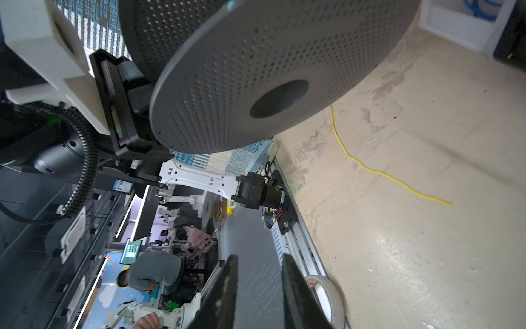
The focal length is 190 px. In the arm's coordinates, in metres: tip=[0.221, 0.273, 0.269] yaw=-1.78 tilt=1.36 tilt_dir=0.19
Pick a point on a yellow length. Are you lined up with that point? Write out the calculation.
Yellow length: at (435, 199)
Spot straight below the gripper: (471, 290)
Error right in the picture ≈ 0.015 m (as if seen from straight overhead; perspective puts the point's pixel left of the landing spot)
Error up in the picture ≈ 0.091 m
Picture right, in the arm's axes = (cos(yaw), sin(yaw)) = (cos(-1.78), sin(-1.78)) = (-0.208, -0.978)
Picture up, in the arm's axes = (-sin(yaw), cos(yaw)) = (0.978, -0.208)
Move = error right × picture right + error up × picture up = 0.015 × (-0.208, -0.978) + 0.091 × (0.978, -0.208) = (0.086, -0.034) m
Target = tip + move = (0.221, 0.273) + (0.086, -0.034) = (0.307, 0.239) m
Distance to move = √(0.086² + (-0.034)²) = 0.092 m
Lined up (within 0.02 m)? 0.092 ≥ 0.02, so no
